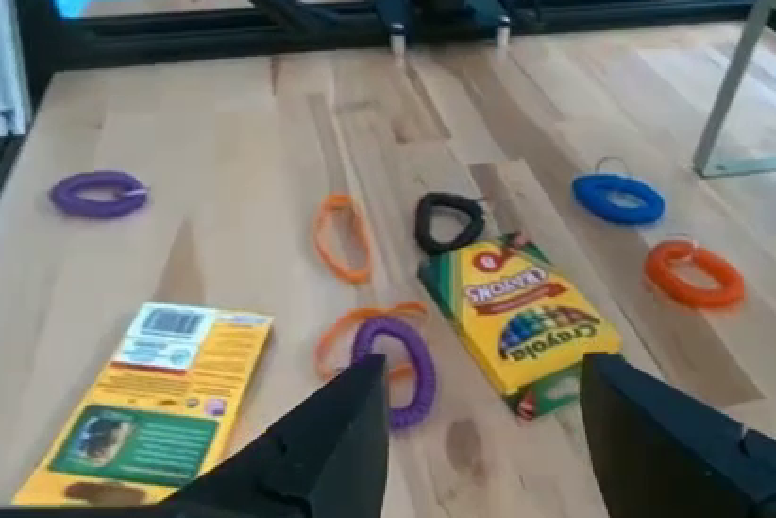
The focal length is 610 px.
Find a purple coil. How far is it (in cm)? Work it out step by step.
Position in the image: (68, 197)
Edges: (50, 194), (146, 194)
Size in the image = 146 - 50 = 96 px
Real size ≈ 6.1 cm
Distance from the camera = focal length * real size / size in the image = 610 * 6.1 / 96 = 38.8 cm
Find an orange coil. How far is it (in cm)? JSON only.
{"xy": [673, 252], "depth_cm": 37.2}
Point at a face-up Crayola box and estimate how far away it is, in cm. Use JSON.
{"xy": [529, 324], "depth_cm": 32.1}
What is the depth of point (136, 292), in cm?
34.1
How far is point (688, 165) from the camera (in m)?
0.457
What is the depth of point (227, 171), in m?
0.432
